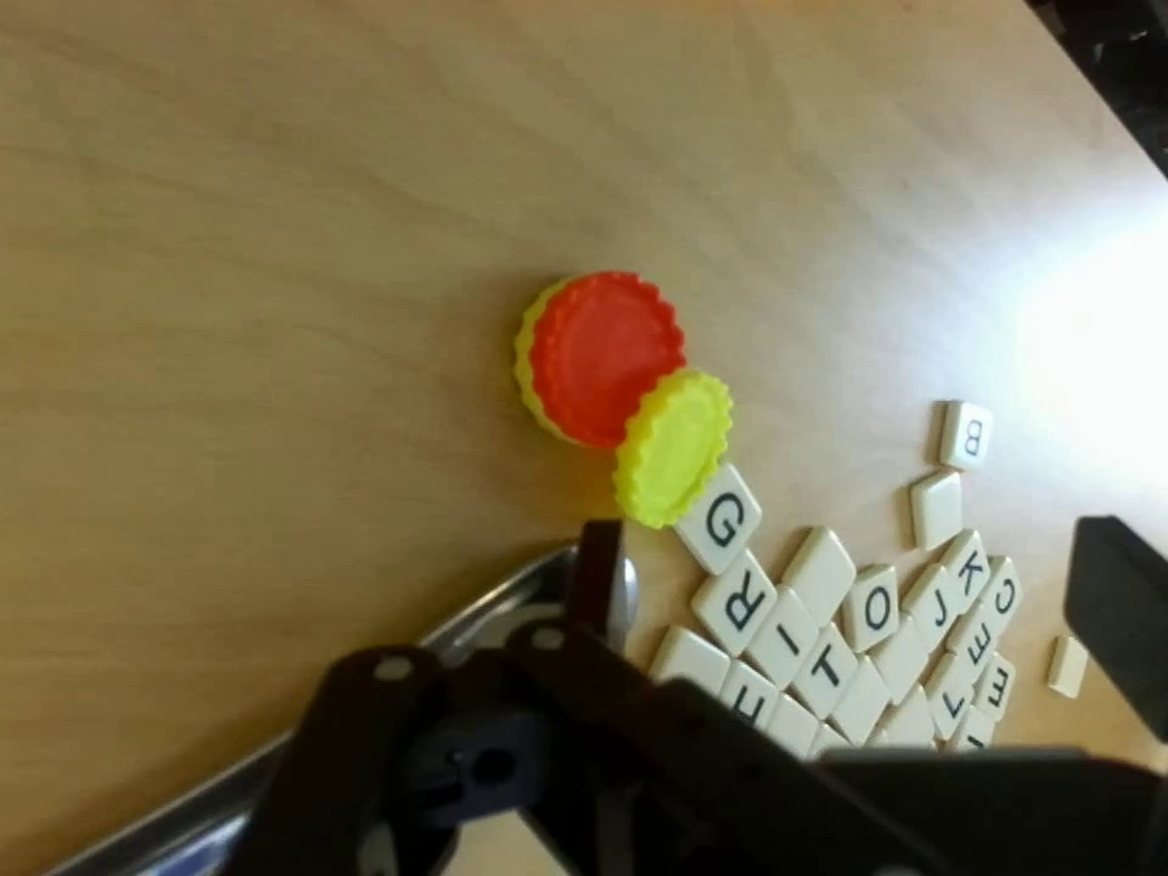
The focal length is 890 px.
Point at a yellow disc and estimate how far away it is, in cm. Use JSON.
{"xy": [678, 427], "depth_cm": 16.5}
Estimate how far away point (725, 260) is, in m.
0.189
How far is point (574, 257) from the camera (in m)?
0.163
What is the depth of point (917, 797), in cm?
9.0
